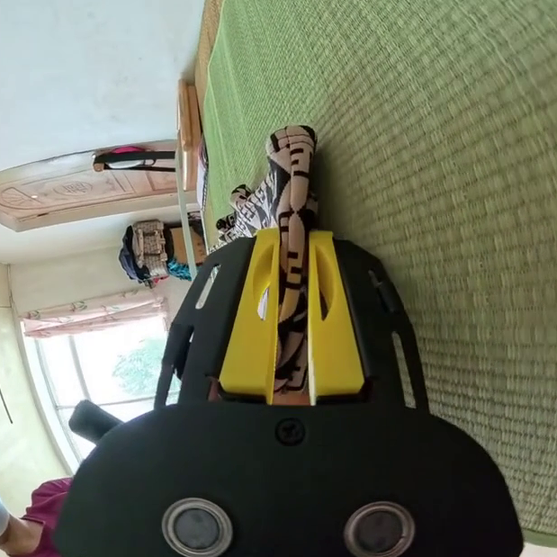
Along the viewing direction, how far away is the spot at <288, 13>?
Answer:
Roughly 0.169 m
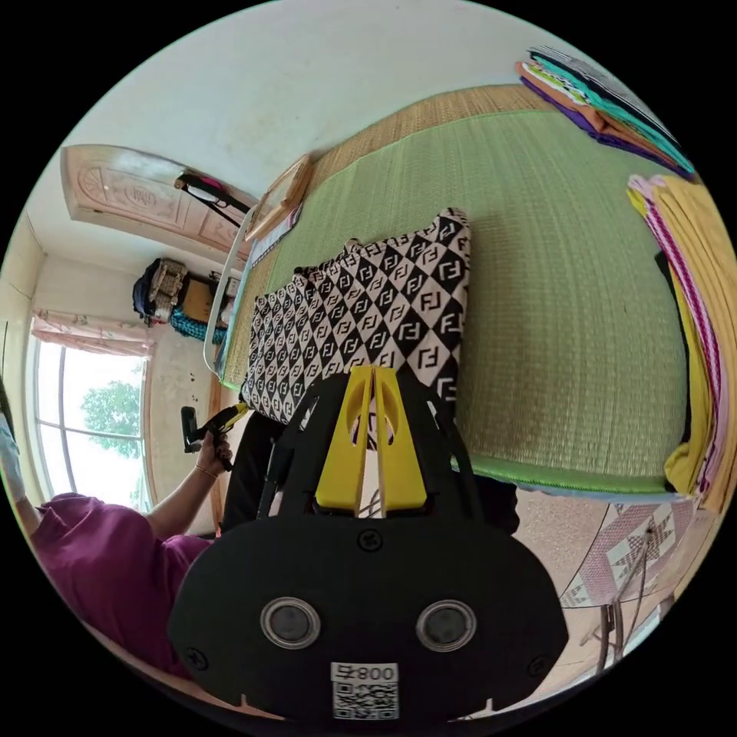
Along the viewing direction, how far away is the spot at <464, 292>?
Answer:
Roughly 0.240 m
